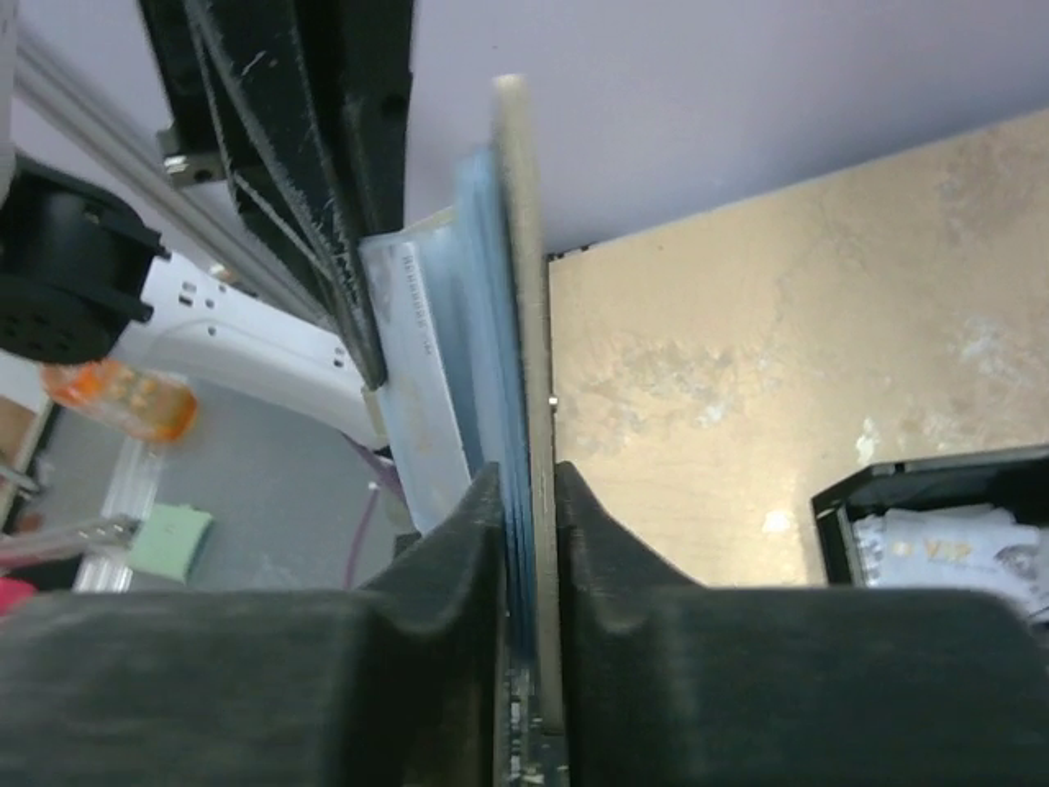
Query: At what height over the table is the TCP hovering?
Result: The drop is 381 millimetres.
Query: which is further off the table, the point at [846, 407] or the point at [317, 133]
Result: It's the point at [317, 133].
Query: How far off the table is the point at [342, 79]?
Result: It's 434 millimetres up.
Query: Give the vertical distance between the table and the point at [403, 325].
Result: It's 387 millimetres up.
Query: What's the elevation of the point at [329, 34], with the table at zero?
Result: Its height is 444 millimetres.
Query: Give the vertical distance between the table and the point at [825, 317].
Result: It's 0 millimetres up.
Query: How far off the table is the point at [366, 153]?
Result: Its height is 417 millimetres.
